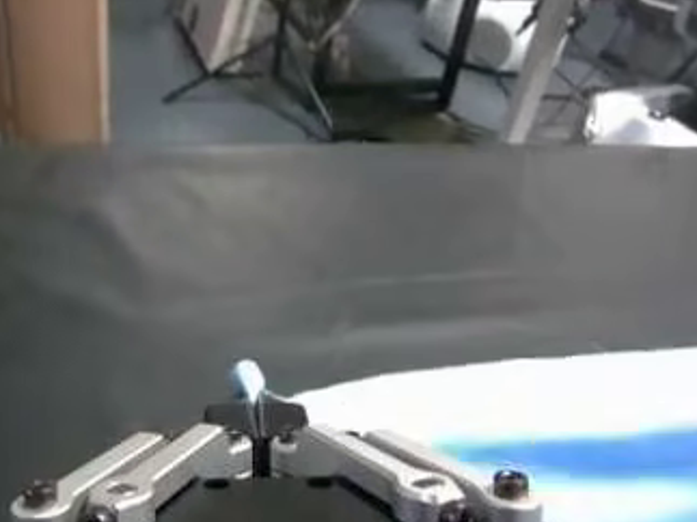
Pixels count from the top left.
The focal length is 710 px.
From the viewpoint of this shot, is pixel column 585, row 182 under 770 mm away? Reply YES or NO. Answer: YES.
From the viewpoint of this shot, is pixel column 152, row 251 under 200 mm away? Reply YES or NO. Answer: NO.
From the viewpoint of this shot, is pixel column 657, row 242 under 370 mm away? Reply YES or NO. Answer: NO.
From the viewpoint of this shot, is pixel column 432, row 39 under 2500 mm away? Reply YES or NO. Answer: NO.
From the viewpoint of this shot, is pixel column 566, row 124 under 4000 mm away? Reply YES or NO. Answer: YES.
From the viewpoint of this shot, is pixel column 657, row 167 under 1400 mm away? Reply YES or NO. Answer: YES.
